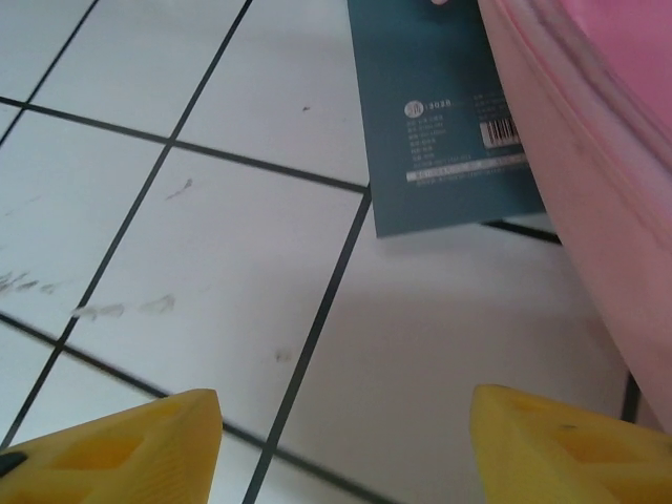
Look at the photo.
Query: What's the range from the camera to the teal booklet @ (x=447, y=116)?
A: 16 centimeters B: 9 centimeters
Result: A: 16 centimeters
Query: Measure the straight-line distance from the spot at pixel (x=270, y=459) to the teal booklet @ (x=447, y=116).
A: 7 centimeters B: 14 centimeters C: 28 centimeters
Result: B: 14 centimeters
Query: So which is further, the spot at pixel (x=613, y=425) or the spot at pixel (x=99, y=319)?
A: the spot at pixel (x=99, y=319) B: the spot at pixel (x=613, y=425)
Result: A: the spot at pixel (x=99, y=319)
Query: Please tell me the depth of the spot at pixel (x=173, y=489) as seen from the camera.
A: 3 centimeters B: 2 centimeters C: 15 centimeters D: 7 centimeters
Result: D: 7 centimeters
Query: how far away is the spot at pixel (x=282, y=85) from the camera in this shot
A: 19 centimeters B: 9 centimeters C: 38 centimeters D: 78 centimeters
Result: A: 19 centimeters
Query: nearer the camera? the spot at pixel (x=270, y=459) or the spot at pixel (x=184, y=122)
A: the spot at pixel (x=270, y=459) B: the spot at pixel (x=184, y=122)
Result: A: the spot at pixel (x=270, y=459)
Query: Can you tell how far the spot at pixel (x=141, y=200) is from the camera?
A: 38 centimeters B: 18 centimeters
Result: B: 18 centimeters
